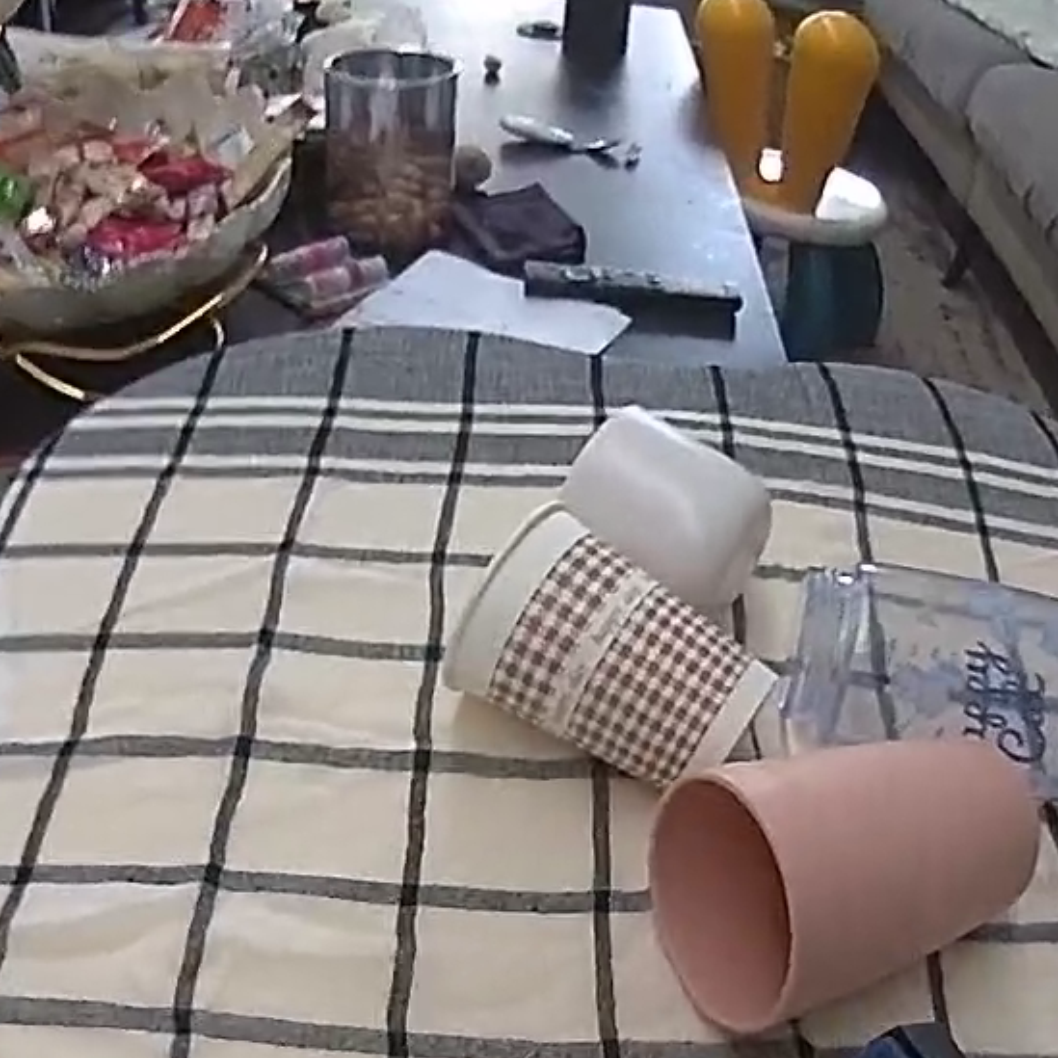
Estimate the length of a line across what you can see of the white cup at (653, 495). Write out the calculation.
True size: about 7.5 cm
Opposite edges: (580, 449), (757, 562)
Size in pixels = sqrt((757 - 580)^2 + (562 - 449)^2) = 210 px
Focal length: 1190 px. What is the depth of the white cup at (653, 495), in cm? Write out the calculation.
Depth = focal length * true size / size in pixels = 1190 * 7.5 / 210 = 42.5 cm
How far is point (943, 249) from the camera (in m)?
1.772
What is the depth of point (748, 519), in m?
0.400
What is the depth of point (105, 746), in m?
0.394
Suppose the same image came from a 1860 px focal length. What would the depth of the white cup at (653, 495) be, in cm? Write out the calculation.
Depth = focal length * true size / size in pixels = 1860 * 7.5 / 210 = 66.4 cm
